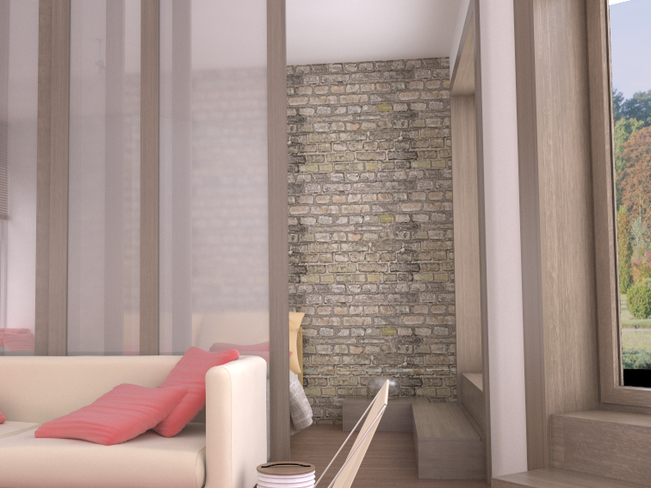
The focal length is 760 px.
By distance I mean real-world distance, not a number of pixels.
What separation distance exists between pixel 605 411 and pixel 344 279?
339 centimetres

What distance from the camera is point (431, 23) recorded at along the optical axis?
6.11 metres

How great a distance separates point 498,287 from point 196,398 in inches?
63.5

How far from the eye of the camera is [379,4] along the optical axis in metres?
5.72

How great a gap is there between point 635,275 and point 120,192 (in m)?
2.67

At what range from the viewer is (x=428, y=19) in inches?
237

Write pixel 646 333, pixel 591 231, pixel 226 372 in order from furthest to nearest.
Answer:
pixel 591 231, pixel 646 333, pixel 226 372

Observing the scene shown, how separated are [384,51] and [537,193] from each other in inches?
134

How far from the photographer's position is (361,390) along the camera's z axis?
669 centimetres

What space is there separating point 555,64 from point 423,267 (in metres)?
3.15

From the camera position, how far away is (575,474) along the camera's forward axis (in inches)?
133

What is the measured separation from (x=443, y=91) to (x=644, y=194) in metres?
3.45

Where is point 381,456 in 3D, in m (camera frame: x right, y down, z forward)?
(0.38, 1.43, 5.11)

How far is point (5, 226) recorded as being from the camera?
4.26m

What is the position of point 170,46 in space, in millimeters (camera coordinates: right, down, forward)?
(-844, -1075, 4169)

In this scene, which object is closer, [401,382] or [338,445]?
[338,445]

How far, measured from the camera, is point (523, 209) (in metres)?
3.72

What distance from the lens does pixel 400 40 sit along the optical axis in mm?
6475

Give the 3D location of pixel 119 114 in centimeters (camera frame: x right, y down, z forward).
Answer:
(-114, -72, 421)

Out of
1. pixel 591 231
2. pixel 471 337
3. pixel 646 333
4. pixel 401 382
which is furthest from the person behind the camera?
pixel 401 382

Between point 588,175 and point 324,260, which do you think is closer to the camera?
point 588,175

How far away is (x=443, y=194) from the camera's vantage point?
6.79m

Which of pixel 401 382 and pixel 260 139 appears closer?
pixel 260 139
